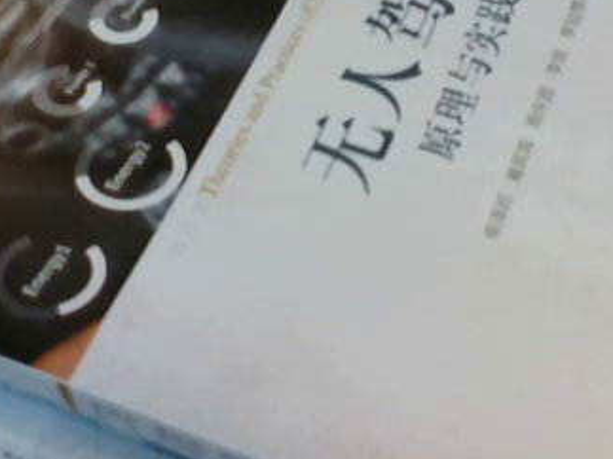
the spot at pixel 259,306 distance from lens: 0.21 m
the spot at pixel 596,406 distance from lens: 0.20 m
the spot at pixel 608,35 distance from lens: 0.24 m
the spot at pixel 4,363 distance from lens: 0.21 m
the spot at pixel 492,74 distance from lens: 0.24 m
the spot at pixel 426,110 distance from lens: 0.24 m
